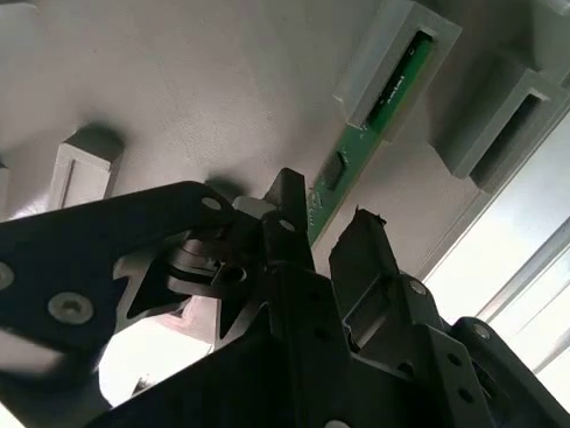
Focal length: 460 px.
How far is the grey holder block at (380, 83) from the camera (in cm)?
11.9
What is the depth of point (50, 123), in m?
0.158
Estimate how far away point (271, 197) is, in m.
0.144
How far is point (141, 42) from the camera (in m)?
0.143
